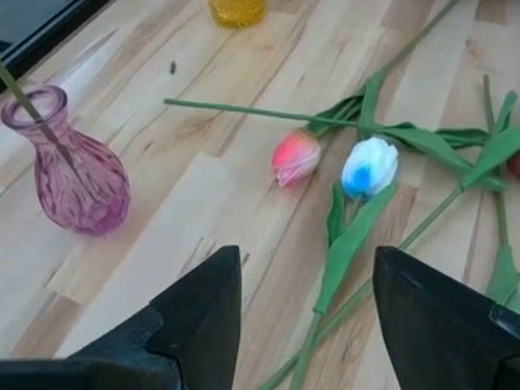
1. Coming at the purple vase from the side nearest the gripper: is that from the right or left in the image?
right
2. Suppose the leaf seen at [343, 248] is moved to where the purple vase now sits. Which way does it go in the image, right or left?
left
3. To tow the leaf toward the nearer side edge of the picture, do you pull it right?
yes
